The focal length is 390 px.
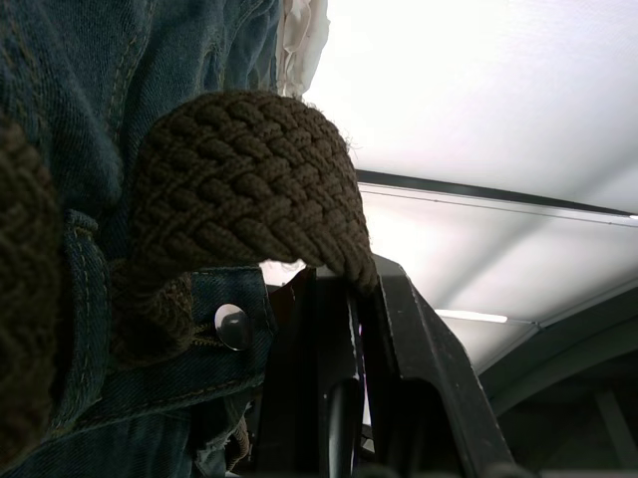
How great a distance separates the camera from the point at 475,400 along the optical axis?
62 mm

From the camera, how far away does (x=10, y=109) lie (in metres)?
0.067

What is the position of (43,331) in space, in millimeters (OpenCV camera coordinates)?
(-46, 15, 64)

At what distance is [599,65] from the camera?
866 mm

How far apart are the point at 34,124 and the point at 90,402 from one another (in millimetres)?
57

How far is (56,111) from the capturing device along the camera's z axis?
80 mm

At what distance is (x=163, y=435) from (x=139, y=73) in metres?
0.119

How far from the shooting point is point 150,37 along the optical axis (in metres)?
0.131

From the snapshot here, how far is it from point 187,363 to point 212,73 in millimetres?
153

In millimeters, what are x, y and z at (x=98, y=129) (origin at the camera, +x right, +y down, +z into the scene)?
(-53, -27, 94)

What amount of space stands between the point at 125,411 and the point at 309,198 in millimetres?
78

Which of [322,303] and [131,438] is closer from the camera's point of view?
[322,303]

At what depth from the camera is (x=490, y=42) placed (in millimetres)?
853

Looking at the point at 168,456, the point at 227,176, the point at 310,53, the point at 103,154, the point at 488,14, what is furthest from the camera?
the point at 488,14

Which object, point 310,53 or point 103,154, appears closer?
point 103,154

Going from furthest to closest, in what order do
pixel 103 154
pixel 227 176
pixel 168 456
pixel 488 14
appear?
1. pixel 488 14
2. pixel 168 456
3. pixel 103 154
4. pixel 227 176

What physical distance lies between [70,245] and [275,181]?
0.142 feet

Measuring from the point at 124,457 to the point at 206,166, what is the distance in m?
0.098

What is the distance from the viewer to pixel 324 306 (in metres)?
0.072

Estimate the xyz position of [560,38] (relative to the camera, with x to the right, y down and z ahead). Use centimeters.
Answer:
(52.0, -43.2, 82.6)

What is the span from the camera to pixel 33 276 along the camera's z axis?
0.063 meters

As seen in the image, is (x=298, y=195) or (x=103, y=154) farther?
(x=103, y=154)

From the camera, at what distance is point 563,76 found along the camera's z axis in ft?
2.938
